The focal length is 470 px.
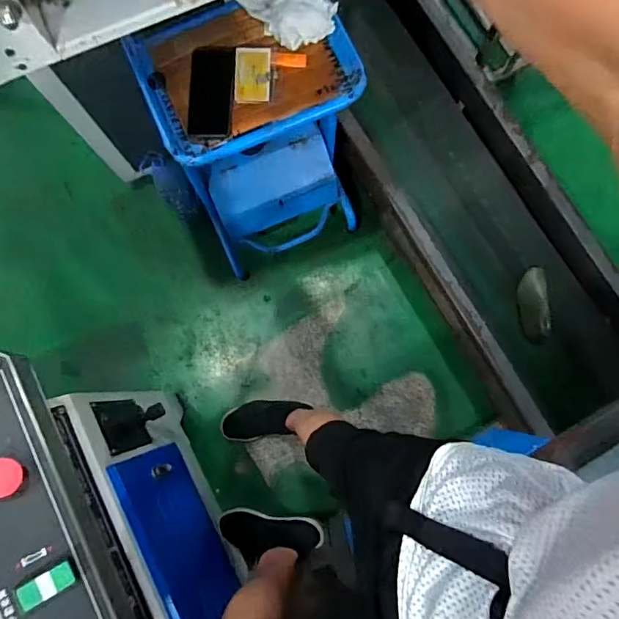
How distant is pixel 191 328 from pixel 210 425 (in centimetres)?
28.7

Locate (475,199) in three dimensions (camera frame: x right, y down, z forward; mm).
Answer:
(463, -306, 1306)

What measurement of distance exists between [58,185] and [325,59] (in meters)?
0.981

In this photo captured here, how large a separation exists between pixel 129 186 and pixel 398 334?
0.929 m

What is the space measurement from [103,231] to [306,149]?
681mm

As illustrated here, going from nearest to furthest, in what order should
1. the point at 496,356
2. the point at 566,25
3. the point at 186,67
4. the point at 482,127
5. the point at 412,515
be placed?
the point at 566,25 < the point at 412,515 < the point at 186,67 < the point at 496,356 < the point at 482,127

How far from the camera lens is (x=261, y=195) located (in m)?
1.212

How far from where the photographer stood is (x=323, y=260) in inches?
54.45

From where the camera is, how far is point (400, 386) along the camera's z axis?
1.335 metres

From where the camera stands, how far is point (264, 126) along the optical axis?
80.7 cm

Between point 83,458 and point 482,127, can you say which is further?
point 482,127

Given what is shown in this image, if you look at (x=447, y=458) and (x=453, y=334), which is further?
(x=453, y=334)

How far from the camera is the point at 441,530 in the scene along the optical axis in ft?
1.736

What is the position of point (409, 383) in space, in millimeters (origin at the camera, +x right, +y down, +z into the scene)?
(285, 212, 1335)

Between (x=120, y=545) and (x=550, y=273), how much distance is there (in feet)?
3.656

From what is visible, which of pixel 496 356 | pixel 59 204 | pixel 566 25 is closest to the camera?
pixel 566 25

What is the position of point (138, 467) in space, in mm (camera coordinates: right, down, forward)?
(-301, 278, 823)

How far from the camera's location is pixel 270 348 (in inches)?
52.39

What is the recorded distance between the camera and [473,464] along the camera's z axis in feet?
1.849

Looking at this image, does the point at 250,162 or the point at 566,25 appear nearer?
the point at 566,25

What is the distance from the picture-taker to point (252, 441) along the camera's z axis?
129.6 cm

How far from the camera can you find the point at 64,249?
1.408 meters

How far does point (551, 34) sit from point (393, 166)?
1078 mm
